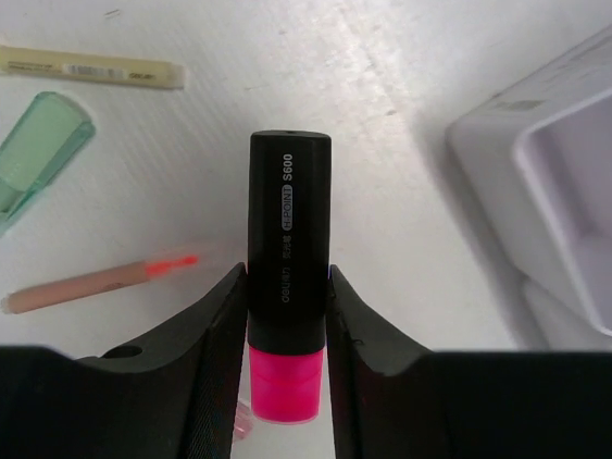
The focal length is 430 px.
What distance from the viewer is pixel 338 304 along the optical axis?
0.351ft

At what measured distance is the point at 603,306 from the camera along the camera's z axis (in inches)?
7.11

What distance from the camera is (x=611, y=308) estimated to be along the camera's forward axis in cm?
17.8

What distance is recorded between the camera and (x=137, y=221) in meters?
0.220

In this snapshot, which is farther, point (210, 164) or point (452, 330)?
point (452, 330)

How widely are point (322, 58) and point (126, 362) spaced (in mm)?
173

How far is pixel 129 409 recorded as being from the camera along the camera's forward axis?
1.95 inches

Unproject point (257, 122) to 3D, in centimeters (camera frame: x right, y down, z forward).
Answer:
(-2.4, -5.3, 20.9)

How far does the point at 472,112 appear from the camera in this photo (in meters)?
0.206

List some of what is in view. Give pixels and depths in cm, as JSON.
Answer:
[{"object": "containers", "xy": [582, 203], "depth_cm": 22.3}, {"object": "pink cap", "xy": [286, 386], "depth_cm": 14.0}]

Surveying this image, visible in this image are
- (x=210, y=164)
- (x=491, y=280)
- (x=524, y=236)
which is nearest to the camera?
(x=524, y=236)

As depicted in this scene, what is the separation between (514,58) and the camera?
204mm

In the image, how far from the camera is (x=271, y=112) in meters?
0.208

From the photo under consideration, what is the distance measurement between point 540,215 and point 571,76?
58mm

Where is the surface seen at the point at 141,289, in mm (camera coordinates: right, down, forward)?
(-89, 33, 230)

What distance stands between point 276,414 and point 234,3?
175 mm

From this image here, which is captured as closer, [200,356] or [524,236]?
[200,356]

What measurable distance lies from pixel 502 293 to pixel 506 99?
10.7 centimetres
